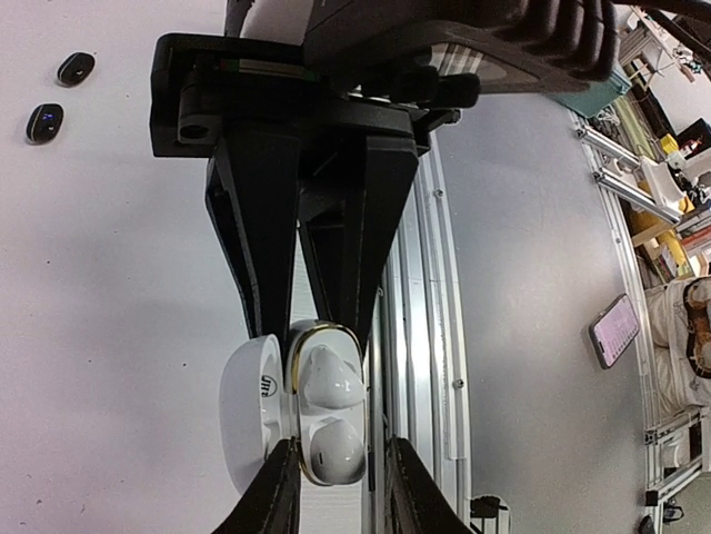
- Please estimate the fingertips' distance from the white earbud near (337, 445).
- I estimate 0.4cm.
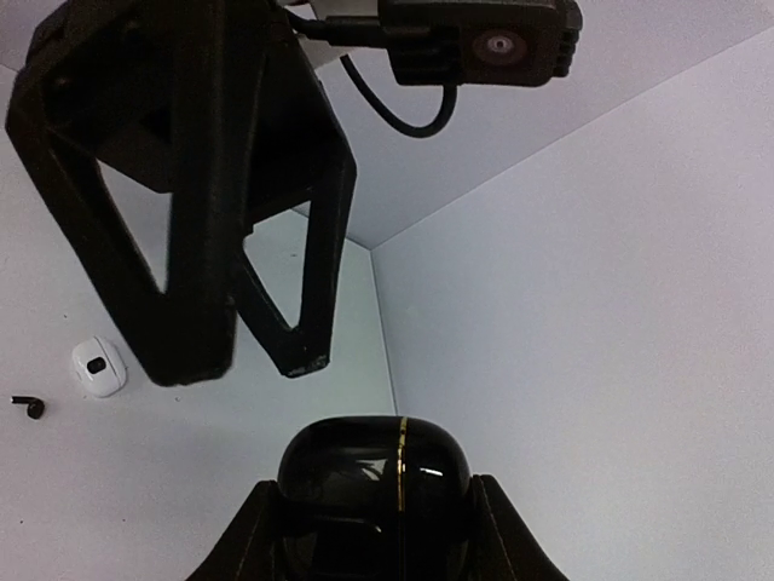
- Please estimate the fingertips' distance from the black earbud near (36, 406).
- I estimate 33.9cm.
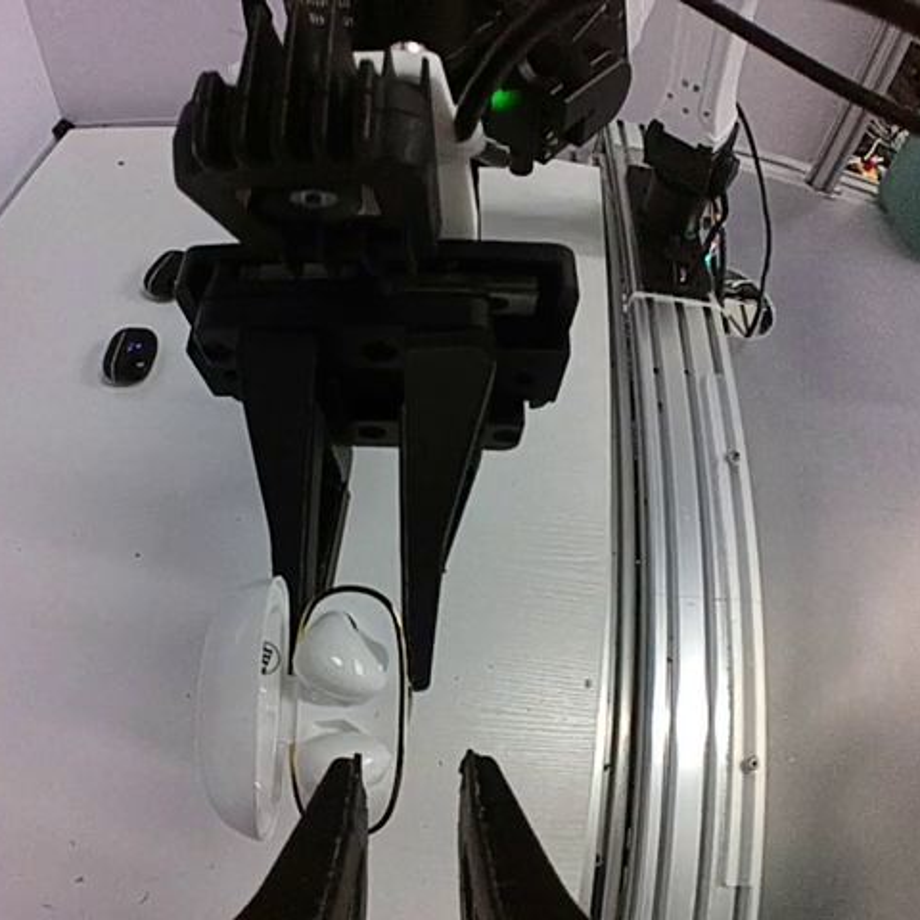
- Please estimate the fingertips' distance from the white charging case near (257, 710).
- I estimate 3.4cm.
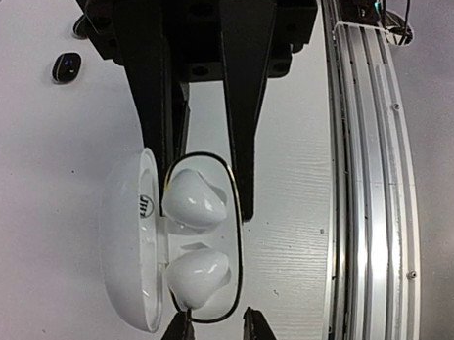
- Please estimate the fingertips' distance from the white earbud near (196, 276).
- I estimate 2.2cm.
